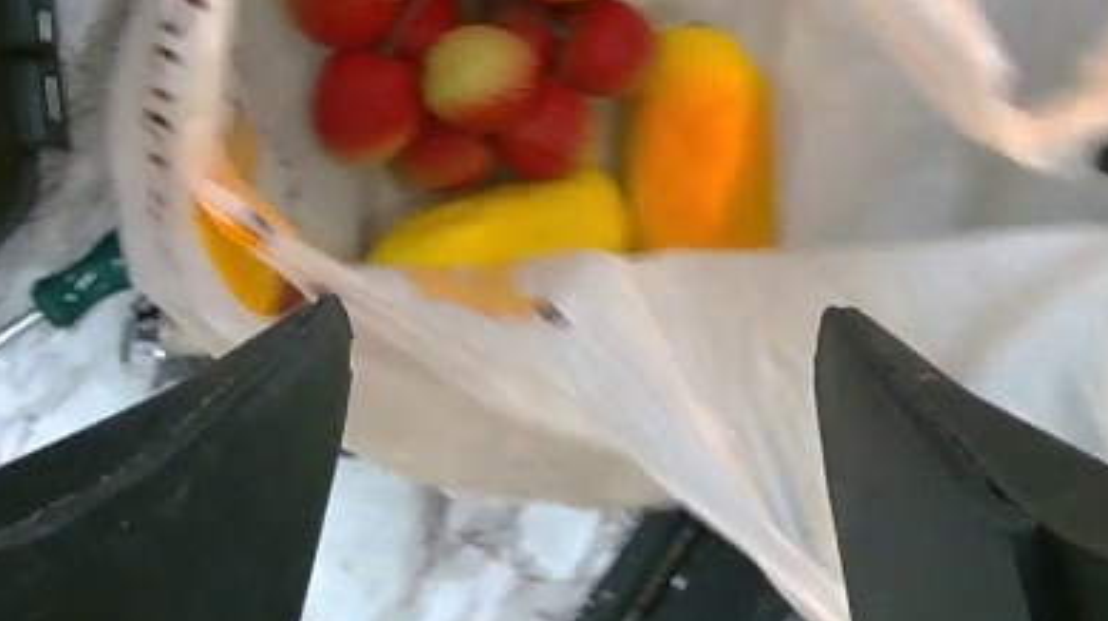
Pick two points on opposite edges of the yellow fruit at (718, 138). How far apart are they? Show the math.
True size ≈ 5.3 cm
Opposite edges: (630, 138), (773, 138)
Apparent size = 773 - 630 = 143 px
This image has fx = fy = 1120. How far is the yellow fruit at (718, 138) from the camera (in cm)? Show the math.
Distance = focal length × true size / apparent size = 1120 × 5.3 / 143 = 41.5 cm
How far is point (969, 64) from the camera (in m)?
0.178
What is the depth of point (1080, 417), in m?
0.250
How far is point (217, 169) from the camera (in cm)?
20.2
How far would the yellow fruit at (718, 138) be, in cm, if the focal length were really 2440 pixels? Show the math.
Distance = focal length × true size / apparent size = 2440 × 5.3 / 143 = 90.4 cm
